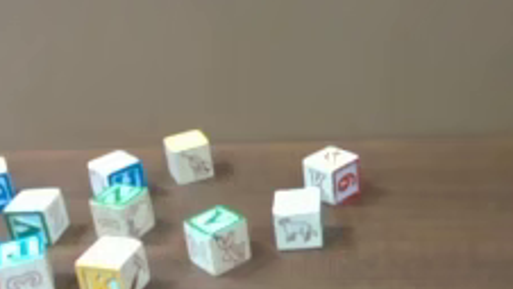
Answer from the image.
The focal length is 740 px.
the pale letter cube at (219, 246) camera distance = 46.5 centimeters
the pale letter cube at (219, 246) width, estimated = 3.6 centimeters
